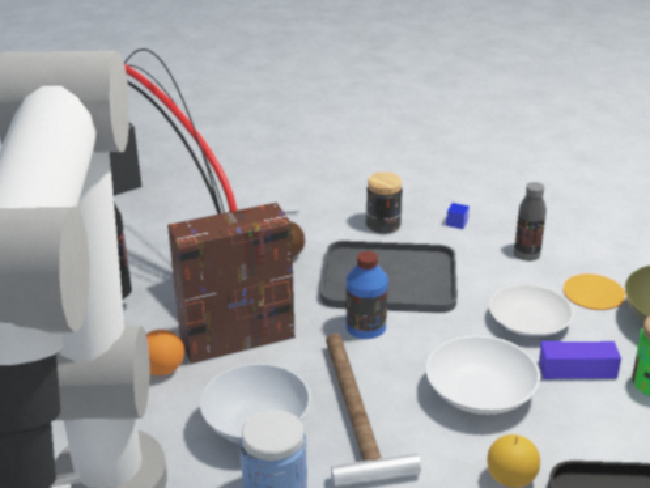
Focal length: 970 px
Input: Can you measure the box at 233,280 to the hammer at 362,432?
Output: 0.28 m
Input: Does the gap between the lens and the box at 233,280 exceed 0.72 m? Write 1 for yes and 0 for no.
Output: 1
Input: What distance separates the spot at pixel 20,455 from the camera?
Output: 0.82 m
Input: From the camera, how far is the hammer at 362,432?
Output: 1.26 m
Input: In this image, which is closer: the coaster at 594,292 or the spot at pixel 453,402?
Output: the spot at pixel 453,402
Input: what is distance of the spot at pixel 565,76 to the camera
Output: 2.29 m
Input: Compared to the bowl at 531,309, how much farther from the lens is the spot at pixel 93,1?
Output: 1.25 m
